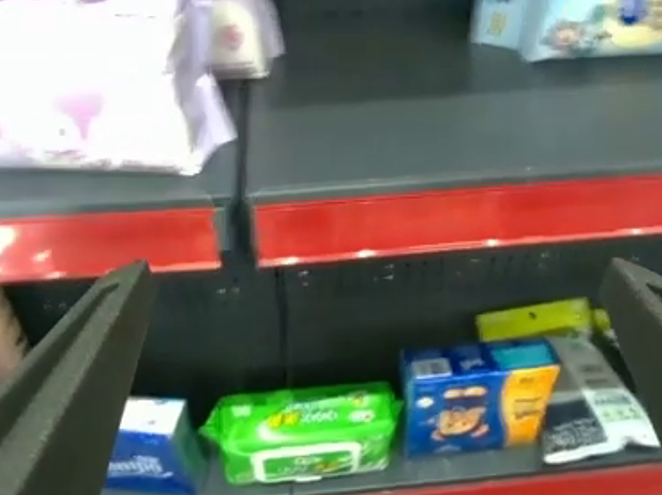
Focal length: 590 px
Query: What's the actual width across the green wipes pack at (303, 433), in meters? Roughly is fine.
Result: approximately 0.11 meters
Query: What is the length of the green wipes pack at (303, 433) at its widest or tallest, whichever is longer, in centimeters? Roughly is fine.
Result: approximately 20 centimeters
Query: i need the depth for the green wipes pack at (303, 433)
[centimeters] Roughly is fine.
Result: approximately 62 centimeters
